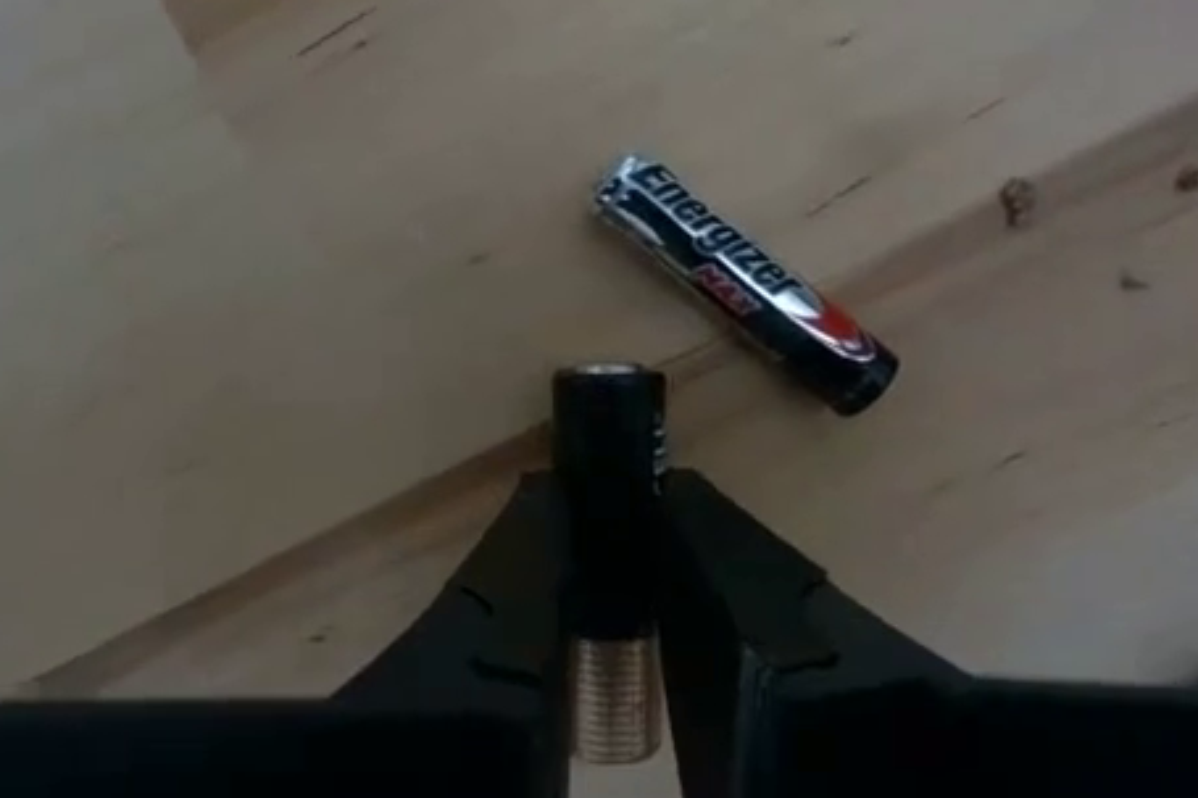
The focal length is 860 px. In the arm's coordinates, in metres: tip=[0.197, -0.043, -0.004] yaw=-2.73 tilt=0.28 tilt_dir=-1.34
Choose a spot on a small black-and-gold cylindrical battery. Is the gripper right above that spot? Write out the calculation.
Small black-and-gold cylindrical battery: pixel (609, 520)
Going straight down, the gripper lands at: (581, 505)
Gap right in the picture ≈ 0.002 m
Gap up in the picture ≈ 0.001 m
Picture right, in the arm's axes = (cos(yaw), sin(yaw)) = (cos(-2.73), sin(-2.73)) = (-0.916, -0.400)
Picture up, in the arm's axes = (-sin(yaw), cos(yaw)) = (0.400, -0.916)
Move = gap right * picture right + gap up * picture up = 0.002 * (-0.916, -0.400) + 0.001 * (0.400, -0.916) = (-0.001, -0.002) m
New position = tip + move = (0.197, -0.043) + (-0.001, -0.002) = (0.196, -0.045) m
Distance to move = sqrt((-0.001)^2 + (-0.002)^2) = 0.002 m
Lined up (within 0.02 m)? 0.002 < 0.02, so yes
